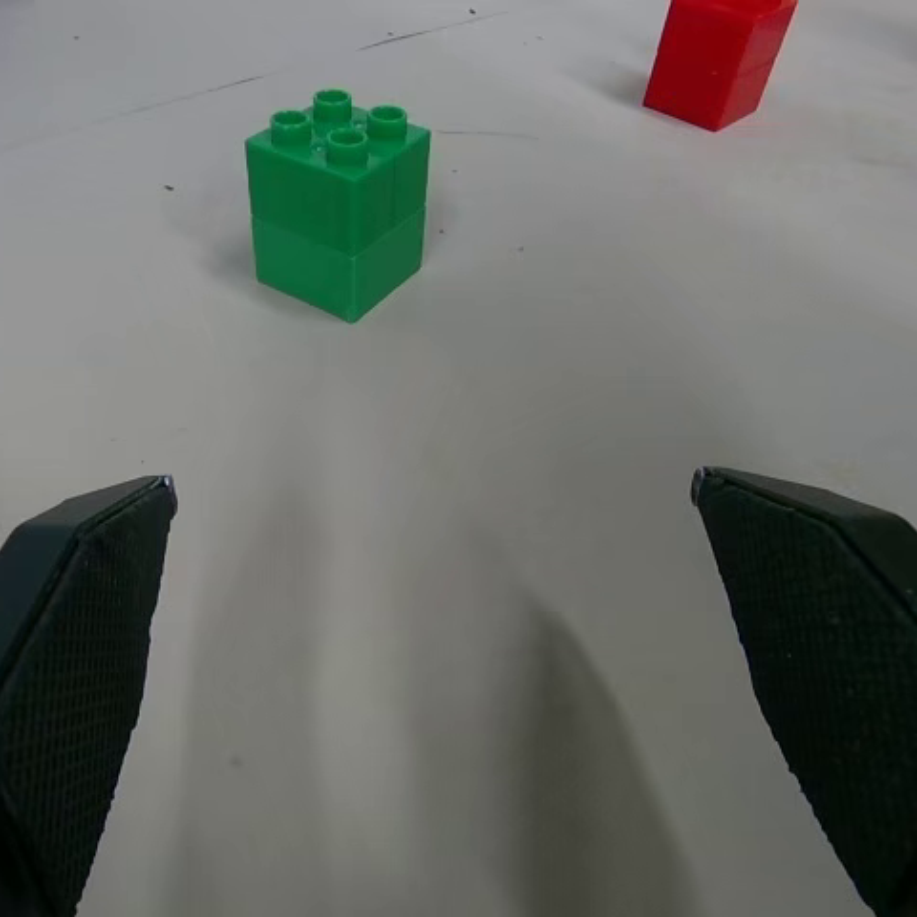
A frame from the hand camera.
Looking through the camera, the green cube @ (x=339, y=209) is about 16.3 cm away.
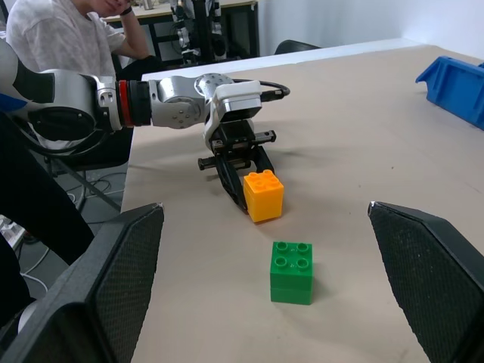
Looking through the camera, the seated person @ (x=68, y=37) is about 86.1 cm away.
